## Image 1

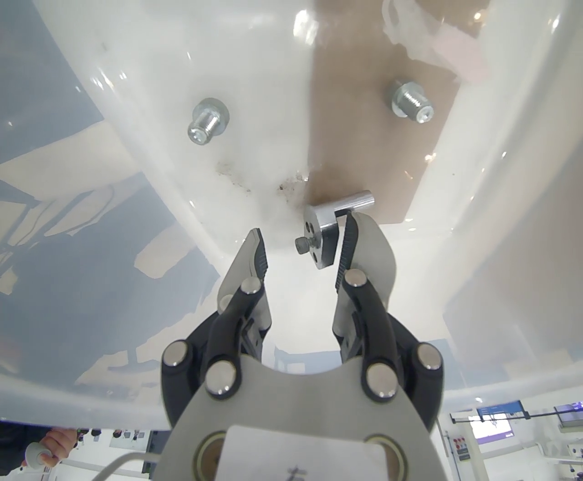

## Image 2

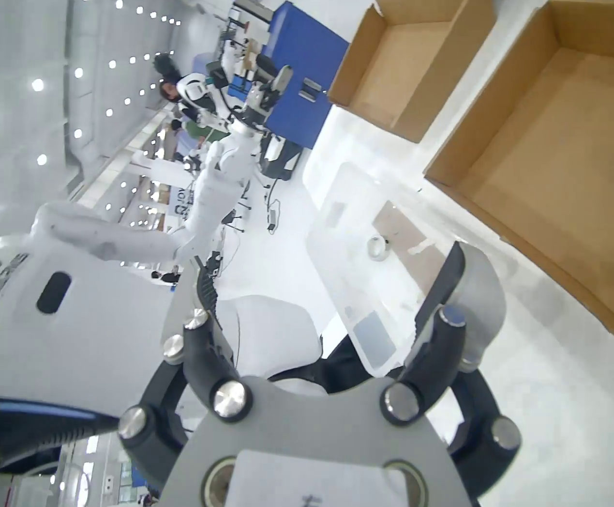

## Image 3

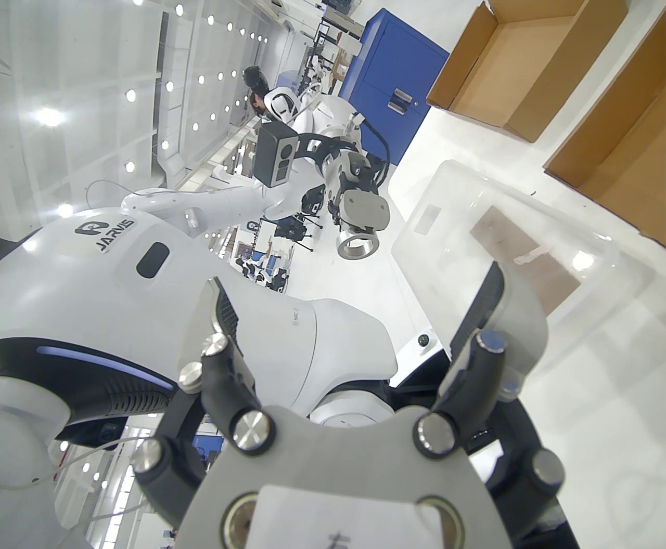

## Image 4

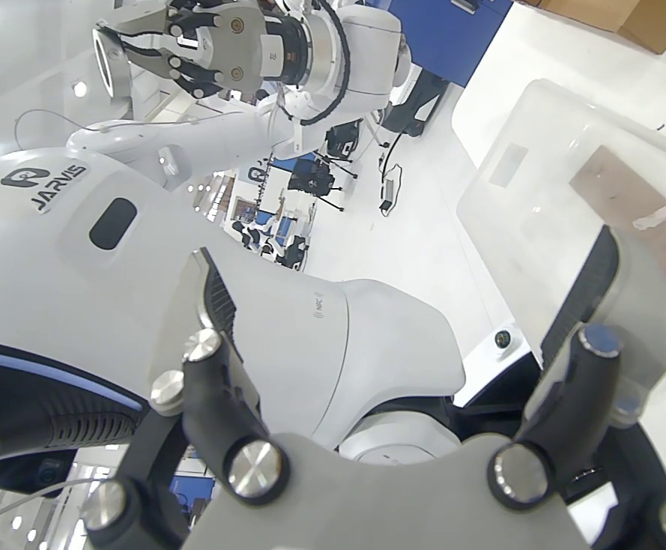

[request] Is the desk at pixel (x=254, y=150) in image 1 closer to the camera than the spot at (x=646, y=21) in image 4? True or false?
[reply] true
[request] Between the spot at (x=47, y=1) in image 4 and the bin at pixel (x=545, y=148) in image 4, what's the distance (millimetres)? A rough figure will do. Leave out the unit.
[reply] 5510
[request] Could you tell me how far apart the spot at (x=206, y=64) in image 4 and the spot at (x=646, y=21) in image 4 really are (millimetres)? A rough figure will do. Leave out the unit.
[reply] 425
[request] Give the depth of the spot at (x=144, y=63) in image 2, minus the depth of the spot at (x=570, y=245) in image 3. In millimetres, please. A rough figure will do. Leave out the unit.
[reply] 4853
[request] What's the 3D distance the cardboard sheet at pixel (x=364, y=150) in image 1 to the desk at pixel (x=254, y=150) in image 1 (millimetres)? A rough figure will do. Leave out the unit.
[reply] 51
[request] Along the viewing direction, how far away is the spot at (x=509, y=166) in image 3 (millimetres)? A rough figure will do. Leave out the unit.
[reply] 407
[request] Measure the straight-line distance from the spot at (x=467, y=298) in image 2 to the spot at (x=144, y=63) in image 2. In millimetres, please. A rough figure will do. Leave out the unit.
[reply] 7983
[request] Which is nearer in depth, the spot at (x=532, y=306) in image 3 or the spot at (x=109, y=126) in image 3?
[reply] spot at (x=532, y=306) in image 3
